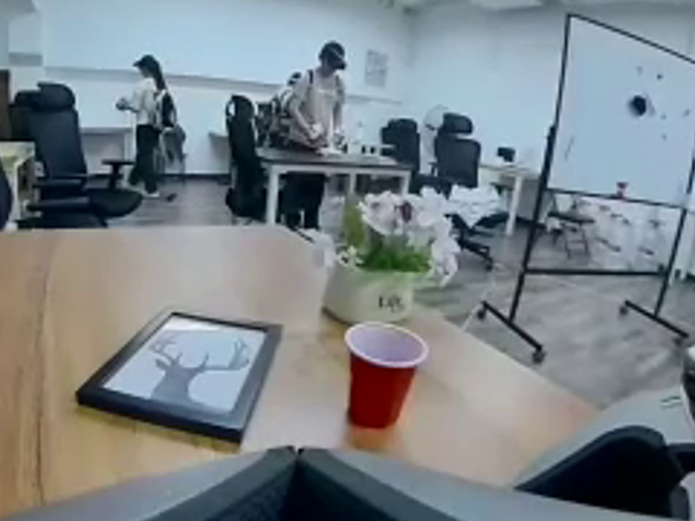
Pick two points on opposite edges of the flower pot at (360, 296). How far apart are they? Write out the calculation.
Real size ≈ 12.0 cm
Edges: (325, 291), (411, 301)
Size in pixels = √((411 − 325)² + (301 − 291)²) = 87 px
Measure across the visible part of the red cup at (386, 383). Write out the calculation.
Real size ≈ 9.4 cm
Edges: (386, 325), (386, 426)
Size in pixels = 426 − 325 = 101 px
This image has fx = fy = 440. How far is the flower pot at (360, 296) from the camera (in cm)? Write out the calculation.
Distance from the camera = focal length × real size / size in pixels = 440 × 12.0 / 87 = 60.7 cm
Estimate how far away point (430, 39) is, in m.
6.119
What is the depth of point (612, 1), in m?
4.064
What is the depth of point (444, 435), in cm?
36.7
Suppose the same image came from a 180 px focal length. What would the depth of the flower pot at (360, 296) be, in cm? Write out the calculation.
Distance from the camera = focal length × real size / size in pixels = 180 × 12.0 / 87 = 24.8 cm
